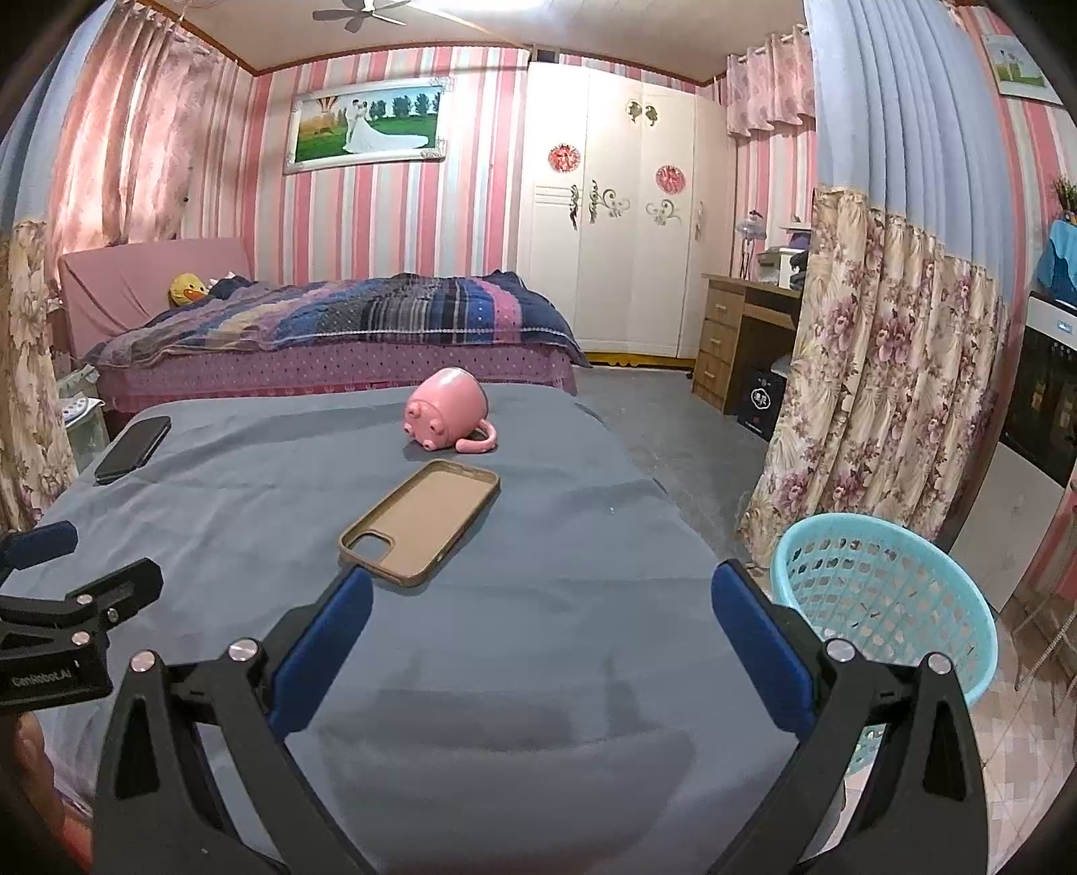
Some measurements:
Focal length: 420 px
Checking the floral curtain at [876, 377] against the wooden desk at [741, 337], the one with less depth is the floral curtain.
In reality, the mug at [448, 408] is 0.093 meters wide.
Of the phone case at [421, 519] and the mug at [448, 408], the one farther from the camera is the mug.
